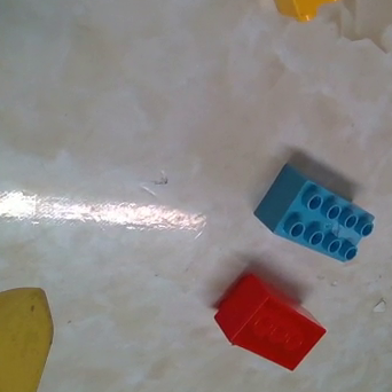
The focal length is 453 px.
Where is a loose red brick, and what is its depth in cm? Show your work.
Position in the image: (268, 321)
Edge pixels: (244, 349), (288, 297)
Apparent size = √((288 - 244)² + (349 - 297)²) = 68 px
Real size ≈ 3.5 cm
Depth = focal length × real size / apparent size = 453 × 3.5 / 68 = 23.3 cm
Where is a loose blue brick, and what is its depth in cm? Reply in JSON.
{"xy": [314, 216], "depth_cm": 23.0}
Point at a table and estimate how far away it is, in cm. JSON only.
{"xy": [49, 77], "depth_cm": 16.2}
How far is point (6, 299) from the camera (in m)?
0.083
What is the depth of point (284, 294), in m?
0.266
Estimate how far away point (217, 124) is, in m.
0.204
